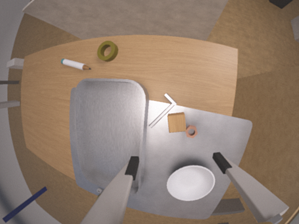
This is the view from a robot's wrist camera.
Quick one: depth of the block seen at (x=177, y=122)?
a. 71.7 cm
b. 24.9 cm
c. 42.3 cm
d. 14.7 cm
b
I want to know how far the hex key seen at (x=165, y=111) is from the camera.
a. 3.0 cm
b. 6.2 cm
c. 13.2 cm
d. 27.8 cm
d
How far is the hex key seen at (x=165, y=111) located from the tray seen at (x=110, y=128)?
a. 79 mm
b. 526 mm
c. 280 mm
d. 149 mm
d
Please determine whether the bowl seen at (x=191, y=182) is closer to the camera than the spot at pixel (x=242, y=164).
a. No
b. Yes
b
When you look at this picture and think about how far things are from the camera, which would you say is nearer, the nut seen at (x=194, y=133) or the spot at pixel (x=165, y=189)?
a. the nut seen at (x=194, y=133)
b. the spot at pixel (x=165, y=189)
a
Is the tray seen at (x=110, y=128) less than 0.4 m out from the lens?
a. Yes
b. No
a
